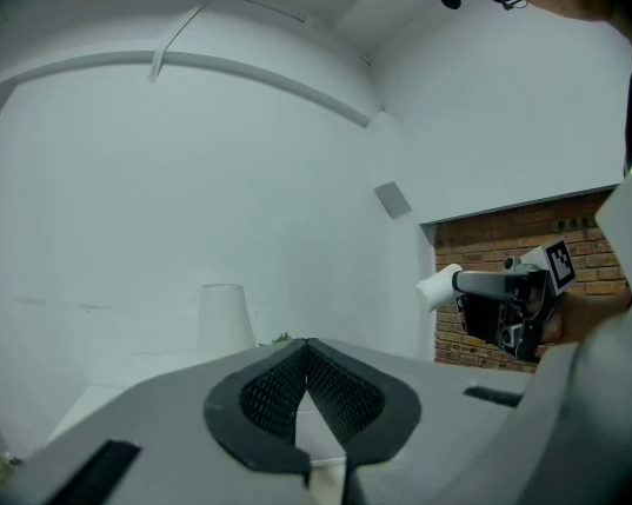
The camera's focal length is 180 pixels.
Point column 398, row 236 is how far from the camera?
Maybe 1.041 m.
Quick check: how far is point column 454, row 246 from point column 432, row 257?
Close to 0.152 m.
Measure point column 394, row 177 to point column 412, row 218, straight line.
Roughly 0.260 m.
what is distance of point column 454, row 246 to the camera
That's 0.941 m.
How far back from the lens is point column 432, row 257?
Maybe 1.034 m.
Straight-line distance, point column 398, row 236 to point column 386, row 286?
Roughly 0.314 m in a straight line.
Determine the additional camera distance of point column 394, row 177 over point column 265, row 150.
by 0.253 m
